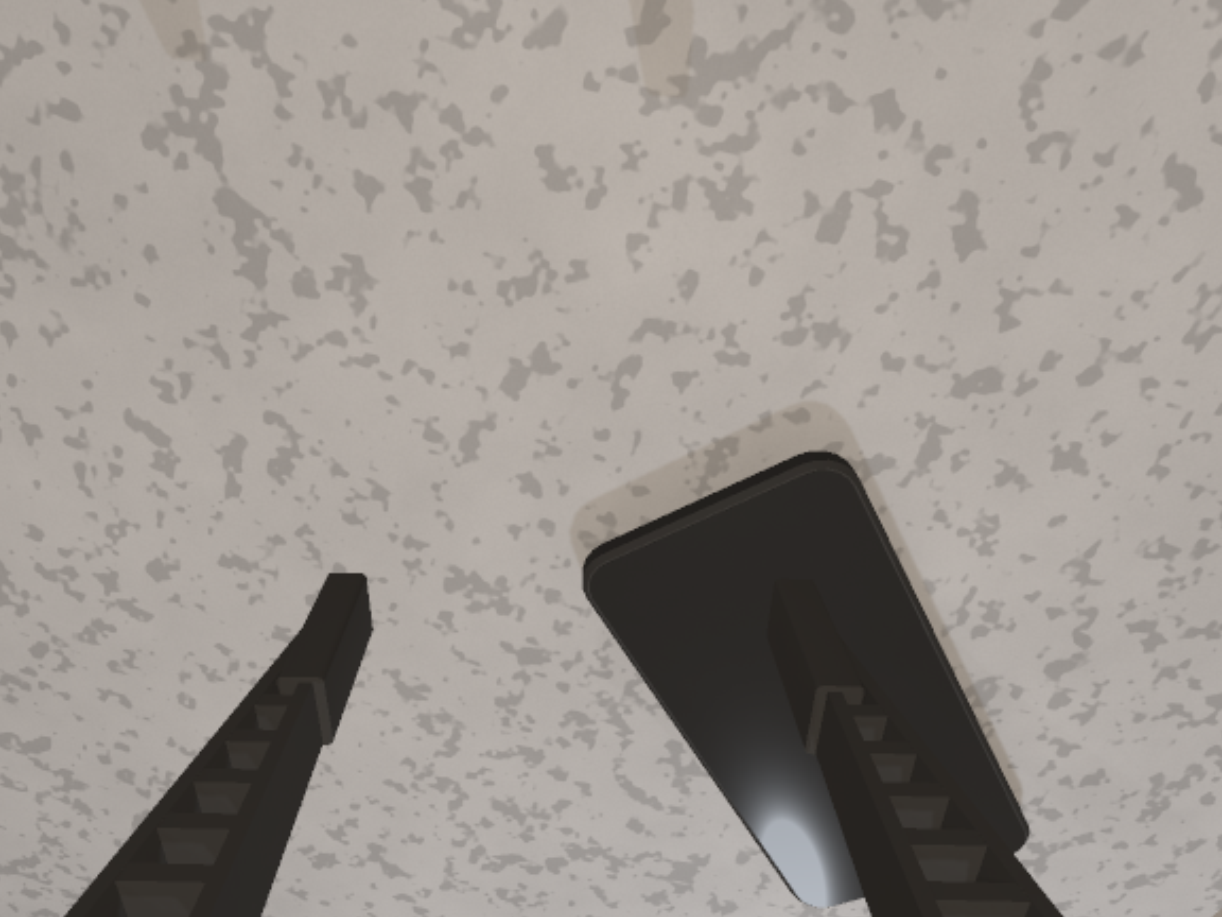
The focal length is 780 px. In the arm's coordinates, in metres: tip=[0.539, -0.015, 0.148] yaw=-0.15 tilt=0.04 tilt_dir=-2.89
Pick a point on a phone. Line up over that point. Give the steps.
Phone: at (724, 671)
Spot straight below the gripper: (577, 476)
Offset right in the picture ≈ 0.042 m
Offset up in the picture ≈ -0.055 m
Picture right, in the arm's axes = (cos(yaw), sin(yaw)) = (cos(-0.15), sin(-0.15)) = (0.989, -0.149)
Picture up, in the arm's axes = (-sin(yaw), cos(yaw)) = (0.149, 0.989)
Move = offset right × picture right + offset up × picture up = 0.042 × (0.989, -0.149) + (-0.055) × (0.149, 0.989) = (0.033, -0.061) m
Target = tip + move = (0.539, -0.015) + (0.033, -0.061) = (0.572, -0.076) m
Length of the move = √(0.033² + (-0.061)²) = 0.069 m
Lined up to begin with (within 0.02 m)? 0.069 ≥ 0.02, so no
